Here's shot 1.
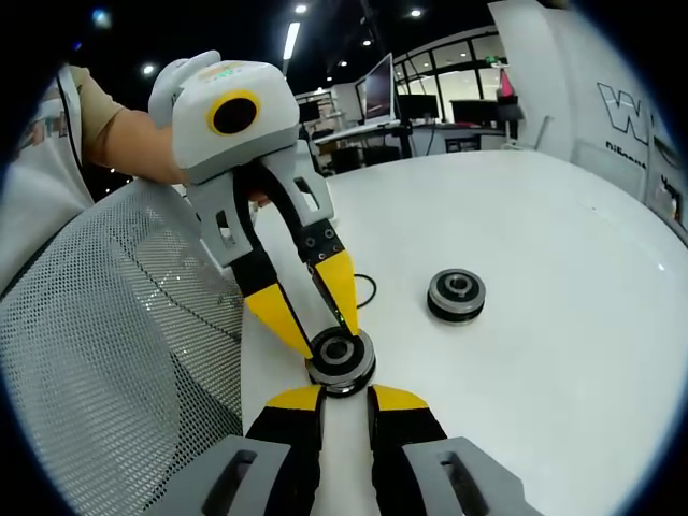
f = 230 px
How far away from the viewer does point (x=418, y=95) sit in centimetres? 169.8 cm
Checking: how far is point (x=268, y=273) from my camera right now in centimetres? 11.6 cm
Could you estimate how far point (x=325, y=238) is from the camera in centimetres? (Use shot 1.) 12.4 cm
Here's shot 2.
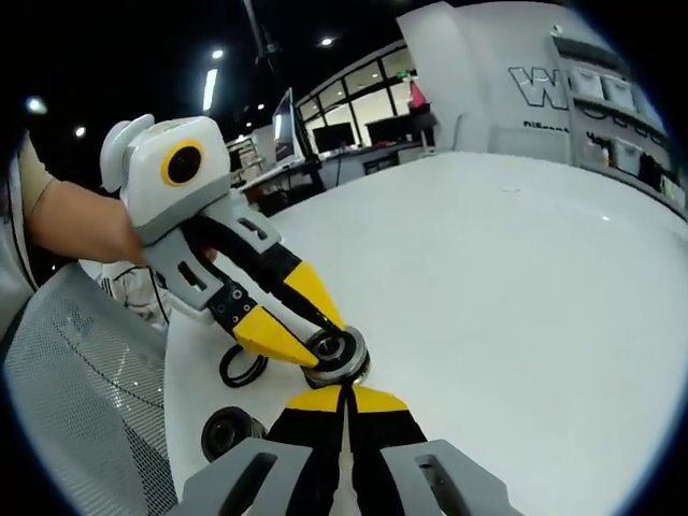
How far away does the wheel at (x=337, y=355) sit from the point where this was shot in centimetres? 12.3 cm
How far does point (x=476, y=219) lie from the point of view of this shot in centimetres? 25.7 cm
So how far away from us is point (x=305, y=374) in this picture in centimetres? 12.2 cm
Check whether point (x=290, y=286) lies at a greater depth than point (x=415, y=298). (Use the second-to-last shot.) Yes
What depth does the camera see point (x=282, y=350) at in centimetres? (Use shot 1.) 15.6 cm
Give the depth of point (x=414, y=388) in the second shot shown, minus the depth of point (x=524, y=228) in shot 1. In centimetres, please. -10.2 cm
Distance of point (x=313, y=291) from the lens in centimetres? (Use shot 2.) 13.4 cm
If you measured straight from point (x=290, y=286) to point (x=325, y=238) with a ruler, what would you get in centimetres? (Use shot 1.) 10.4 cm
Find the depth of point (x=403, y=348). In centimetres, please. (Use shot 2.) 13.6 cm
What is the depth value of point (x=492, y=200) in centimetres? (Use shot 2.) 30.0 cm
